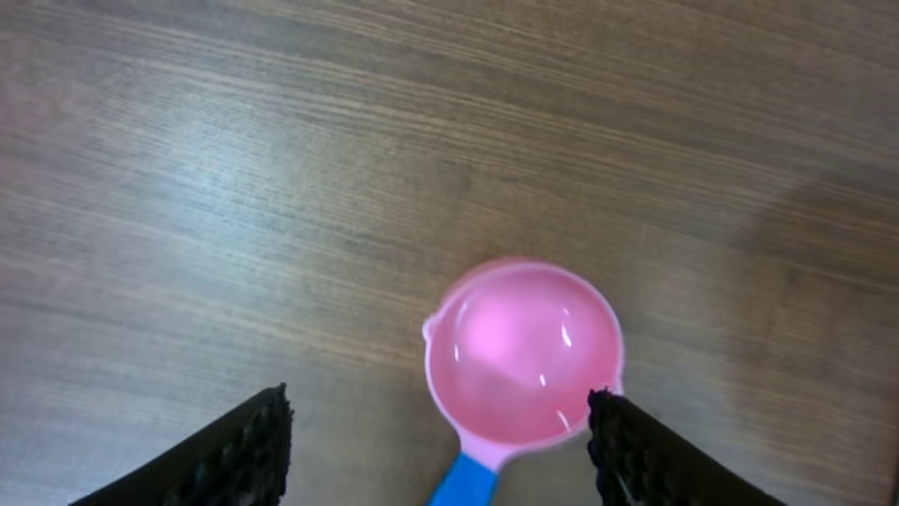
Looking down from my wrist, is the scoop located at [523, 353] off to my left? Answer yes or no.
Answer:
no
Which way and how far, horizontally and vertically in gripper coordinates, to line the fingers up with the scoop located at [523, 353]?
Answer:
right by 3.3cm, down by 5.5cm
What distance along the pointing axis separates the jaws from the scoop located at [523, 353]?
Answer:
roughly 9.0cm
